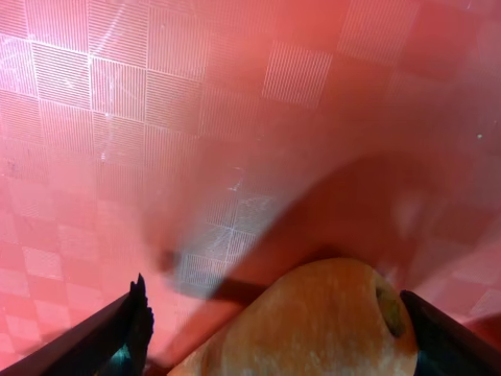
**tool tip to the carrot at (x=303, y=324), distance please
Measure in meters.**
0.023 meters

